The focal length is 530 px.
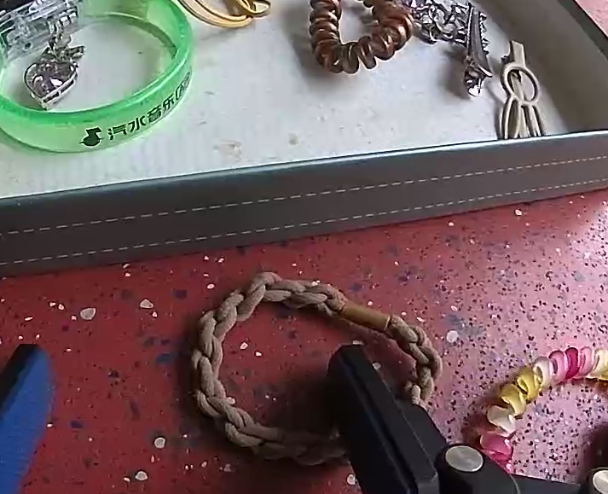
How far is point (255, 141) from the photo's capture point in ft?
0.527

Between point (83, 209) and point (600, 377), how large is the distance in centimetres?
15.5

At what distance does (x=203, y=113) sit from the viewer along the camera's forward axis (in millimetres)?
162

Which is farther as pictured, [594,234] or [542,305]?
[594,234]

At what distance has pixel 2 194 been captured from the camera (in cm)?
13.6

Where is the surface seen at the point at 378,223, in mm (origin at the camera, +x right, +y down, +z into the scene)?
(22, -7, 153)

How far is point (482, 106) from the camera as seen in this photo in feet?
0.622

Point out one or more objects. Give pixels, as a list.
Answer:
- braided bracelet (312,367)

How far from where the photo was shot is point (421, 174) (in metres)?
0.135

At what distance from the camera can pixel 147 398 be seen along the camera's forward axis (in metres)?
0.119

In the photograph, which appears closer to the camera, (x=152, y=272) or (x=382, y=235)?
(x=152, y=272)

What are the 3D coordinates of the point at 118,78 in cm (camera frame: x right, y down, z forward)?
(-6.2, -5.8, 16.5)

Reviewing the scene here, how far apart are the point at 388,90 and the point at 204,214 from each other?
0.311ft

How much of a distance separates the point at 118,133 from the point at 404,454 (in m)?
0.118

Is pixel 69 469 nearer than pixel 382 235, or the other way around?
pixel 69 469

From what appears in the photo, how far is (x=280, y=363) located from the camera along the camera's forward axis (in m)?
0.130

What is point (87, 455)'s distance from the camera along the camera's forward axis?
0.357 feet

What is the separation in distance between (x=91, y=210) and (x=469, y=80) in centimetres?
14.9
